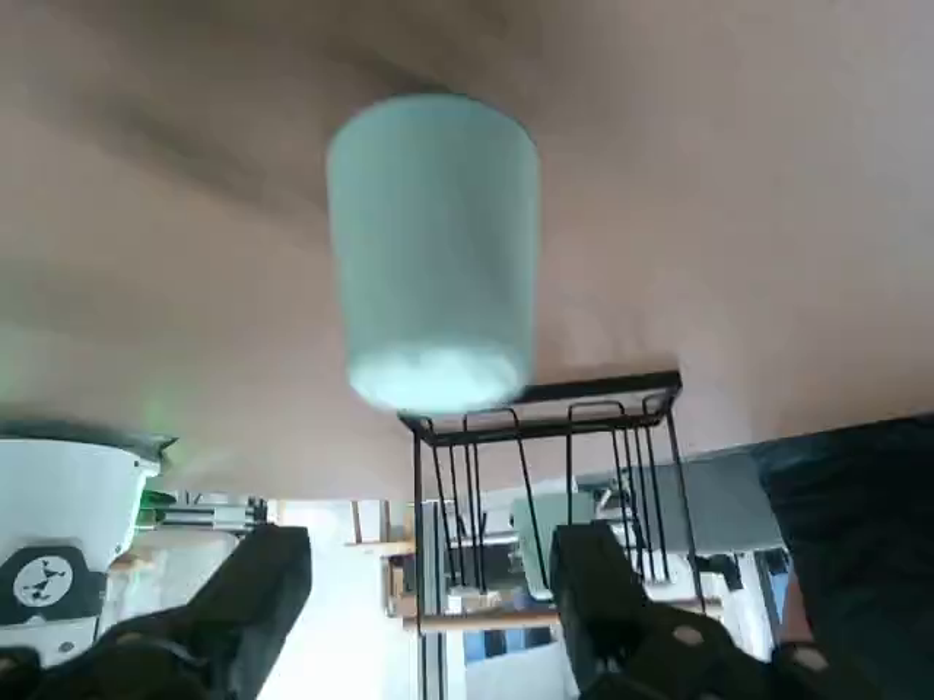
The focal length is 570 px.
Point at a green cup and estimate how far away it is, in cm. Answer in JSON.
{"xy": [431, 248], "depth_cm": 15.9}
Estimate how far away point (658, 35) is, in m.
0.16
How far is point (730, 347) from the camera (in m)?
0.39
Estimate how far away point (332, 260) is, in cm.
25.4
